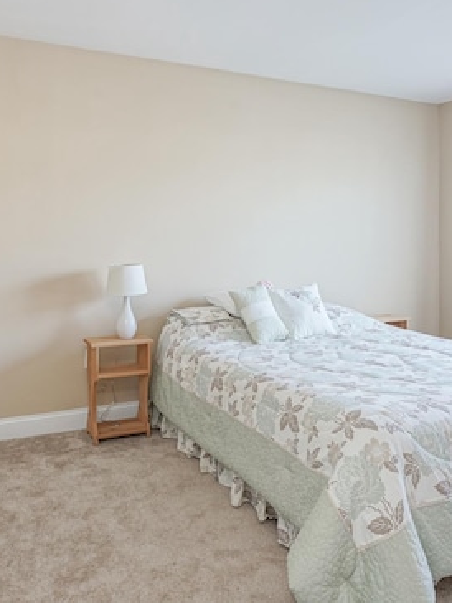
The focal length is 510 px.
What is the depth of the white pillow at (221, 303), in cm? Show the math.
Edge pixels: (205, 295), (239, 314)
Actual size ~ 27.3 cm
Size in the image = sqrt((239 - 205)**2 + (314 - 295)**2) = 39 px
Depth = focal length * actual size / size in the image = 510 * 27.3 / 39 = 357.0 cm
